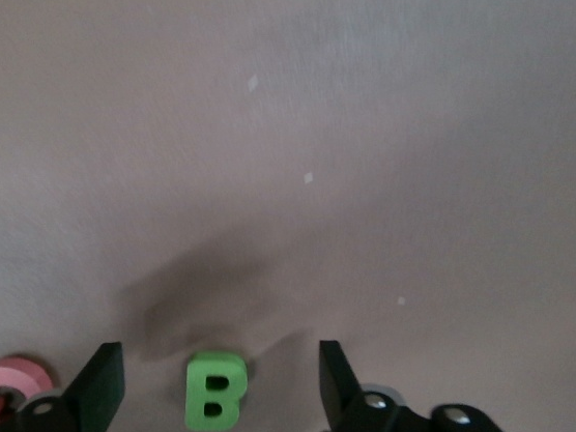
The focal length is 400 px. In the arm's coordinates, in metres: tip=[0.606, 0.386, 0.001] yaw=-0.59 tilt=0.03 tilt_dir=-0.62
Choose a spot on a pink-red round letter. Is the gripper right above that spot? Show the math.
Pink-red round letter: at (8, 382)
Where the gripper would land: (220, 353)
Offset right in the picture ~ -0.083 m
Offset up in the picture ~ -0.007 m
Picture right, in the arm's axes = (cos(yaw), sin(yaw)) = (cos(-0.59), sin(-0.59)) = (0.831, -0.556)
Picture up, in the arm's axes = (-sin(yaw), cos(yaw)) = (0.556, 0.831)
Move = offset right * picture right + offset up * picture up = -0.083 * (0.831, -0.556) + (-0.007) * (0.556, 0.831) = (-0.073, 0.040) m
Goal = tip + move = (0.606, 0.386) + (-0.073, 0.040) = (0.533, 0.426) m
Distance to move = sqrt((-0.073)**2 + 0.040**2) = 0.083 m
Lined up (within 0.02 m)? 0.083 >= 0.02, so no
